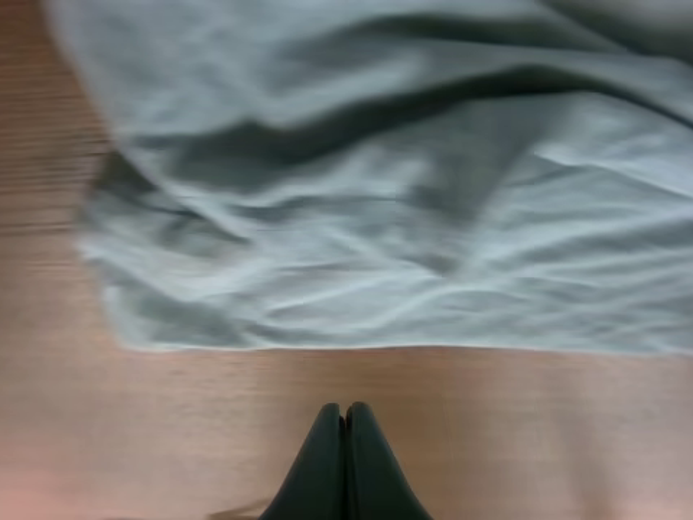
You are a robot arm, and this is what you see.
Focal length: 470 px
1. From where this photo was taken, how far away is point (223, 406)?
Approximately 25.9 cm.
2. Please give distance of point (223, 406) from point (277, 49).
Approximately 20.3 cm.
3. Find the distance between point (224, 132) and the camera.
Approximately 12.8 cm.
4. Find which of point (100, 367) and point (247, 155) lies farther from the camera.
Point (100, 367).
